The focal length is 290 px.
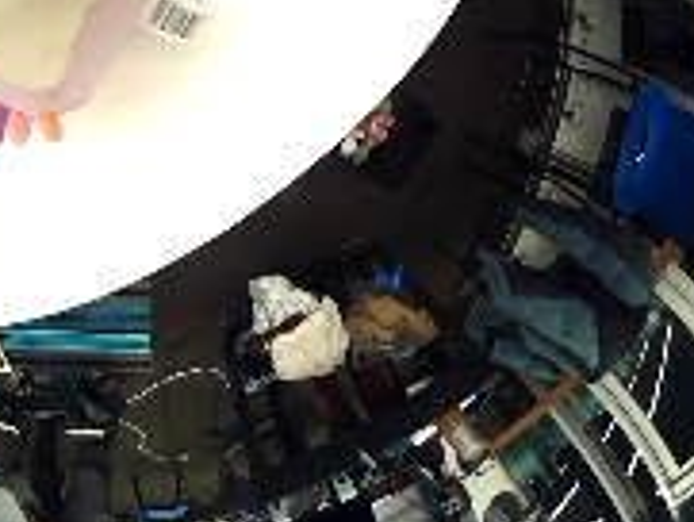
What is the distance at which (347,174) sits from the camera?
3.640ft

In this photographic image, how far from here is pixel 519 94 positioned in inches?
53.86

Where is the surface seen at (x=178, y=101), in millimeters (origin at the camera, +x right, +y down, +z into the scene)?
(-108, -108, 154)

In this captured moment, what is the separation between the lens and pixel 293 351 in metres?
1.086

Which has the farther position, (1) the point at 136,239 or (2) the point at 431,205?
(2) the point at 431,205

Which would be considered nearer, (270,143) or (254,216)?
(270,143)

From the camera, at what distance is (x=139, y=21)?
0.343 ft

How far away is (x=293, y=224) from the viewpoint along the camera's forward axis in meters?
1.119

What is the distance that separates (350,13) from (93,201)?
24.0 centimetres

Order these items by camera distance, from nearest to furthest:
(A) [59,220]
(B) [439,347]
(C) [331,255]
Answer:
(A) [59,220] → (C) [331,255] → (B) [439,347]

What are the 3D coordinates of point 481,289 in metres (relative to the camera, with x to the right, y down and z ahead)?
(1.121, 0.234, 2.330)

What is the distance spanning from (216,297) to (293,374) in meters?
0.472

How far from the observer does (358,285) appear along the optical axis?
1174mm

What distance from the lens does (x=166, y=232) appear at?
0.661 feet

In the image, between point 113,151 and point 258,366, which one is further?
point 258,366

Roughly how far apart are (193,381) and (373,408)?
1.029 metres

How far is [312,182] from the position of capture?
1.054 meters

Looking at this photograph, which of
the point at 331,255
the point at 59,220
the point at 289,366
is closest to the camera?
the point at 59,220

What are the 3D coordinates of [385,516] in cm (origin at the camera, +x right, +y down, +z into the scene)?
(18.9, 93.1, 84.5)

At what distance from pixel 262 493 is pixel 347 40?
1.014 meters

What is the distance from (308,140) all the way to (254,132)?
45 mm

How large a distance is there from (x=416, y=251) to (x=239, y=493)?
138.3 cm

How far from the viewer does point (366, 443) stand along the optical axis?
73.0 centimetres
